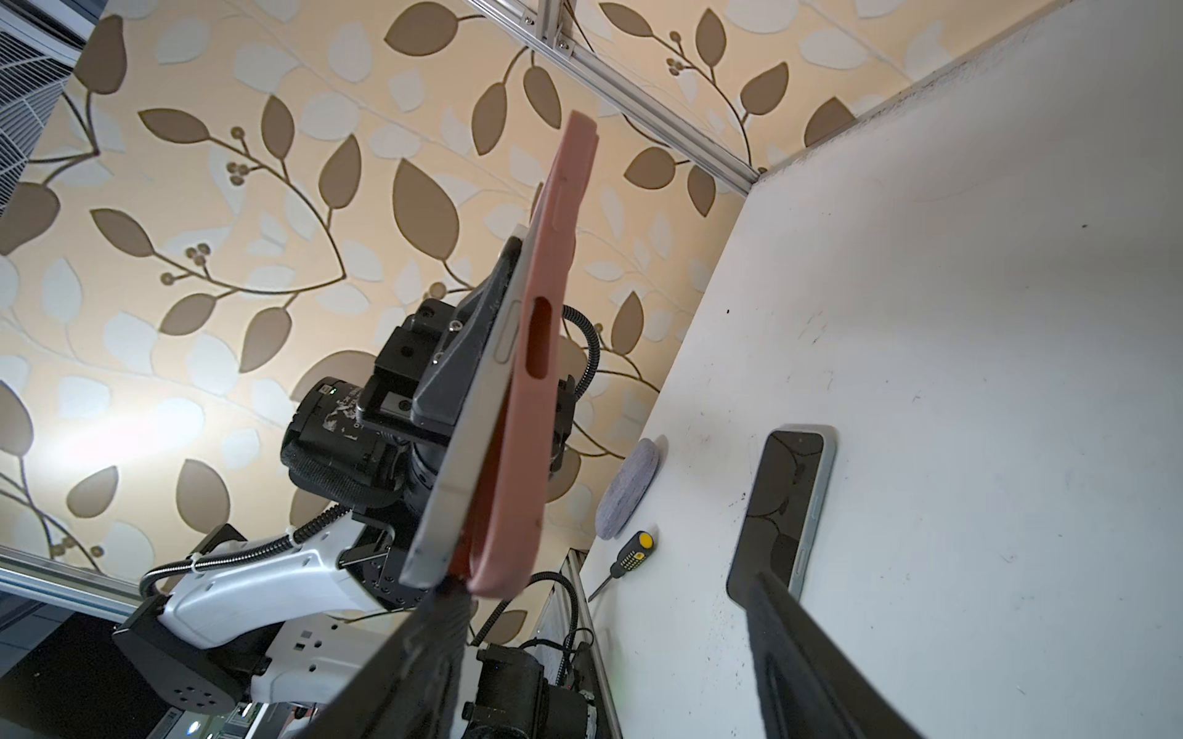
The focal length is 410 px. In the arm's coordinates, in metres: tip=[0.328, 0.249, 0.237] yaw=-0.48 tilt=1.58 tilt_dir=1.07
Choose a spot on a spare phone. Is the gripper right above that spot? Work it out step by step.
Spare phone: pixel (787, 505)
Going straight down, the gripper lands at: (601, 595)
Offset right in the image ≈ -0.061 m (measured in the arm's xy plane; from this camera angle, the point appears right of the landing spot)
Offset up in the image ≈ 0.197 m
Image right, in the arm's axes = (cos(yaw), sin(yaw)) = (cos(-0.48), sin(-0.48)) = (0.887, -0.462)
Image up, in the arm's axes = (-sin(yaw), cos(yaw)) = (0.462, 0.887)
Move = offset right × image right + offset up × image up = -0.061 × (0.887, -0.462) + 0.197 × (0.462, 0.887) = (0.037, 0.203) m
Goal = tip + move = (0.328, 0.249) + (0.037, 0.203) = (0.365, 0.452) m
Length of the move = √(0.037² + 0.203²) = 0.206 m
Lined up (within 0.02 m)? 0.206 ≥ 0.02, so no
